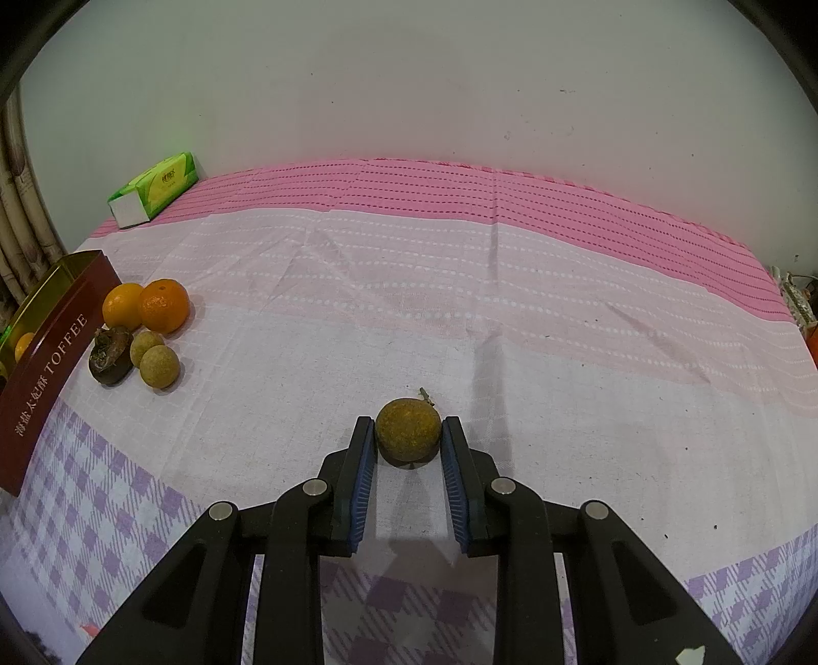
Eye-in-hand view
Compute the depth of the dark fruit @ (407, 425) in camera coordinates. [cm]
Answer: 11.2
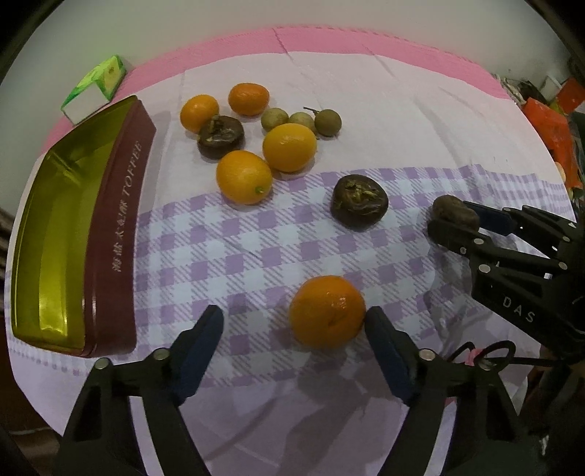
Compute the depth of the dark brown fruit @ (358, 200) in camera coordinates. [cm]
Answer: 14.9
